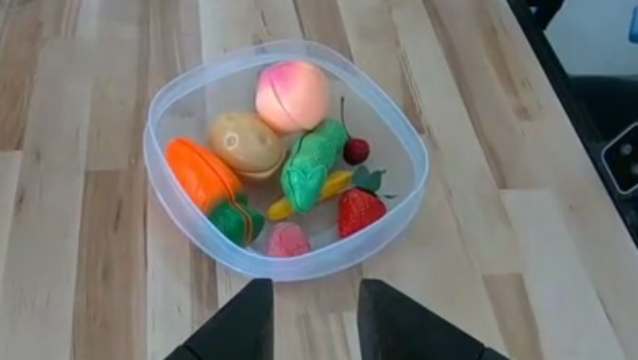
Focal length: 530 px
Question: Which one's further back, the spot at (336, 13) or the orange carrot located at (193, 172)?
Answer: Looks like the spot at (336, 13).

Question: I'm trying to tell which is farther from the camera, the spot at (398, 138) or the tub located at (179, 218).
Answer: The farther one is the spot at (398, 138).

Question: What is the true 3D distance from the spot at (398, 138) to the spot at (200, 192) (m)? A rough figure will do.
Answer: ~0.18 meters

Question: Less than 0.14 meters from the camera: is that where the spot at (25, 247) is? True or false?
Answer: False.

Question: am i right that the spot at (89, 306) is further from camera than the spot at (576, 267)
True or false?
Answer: False.

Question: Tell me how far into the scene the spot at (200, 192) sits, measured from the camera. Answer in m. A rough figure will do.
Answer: Roughly 0.33 meters from the viewpoint.

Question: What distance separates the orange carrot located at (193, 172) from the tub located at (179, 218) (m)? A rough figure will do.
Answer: Straight line: 0.03 meters.

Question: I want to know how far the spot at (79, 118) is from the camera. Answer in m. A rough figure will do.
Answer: Somewhere near 0.39 meters.

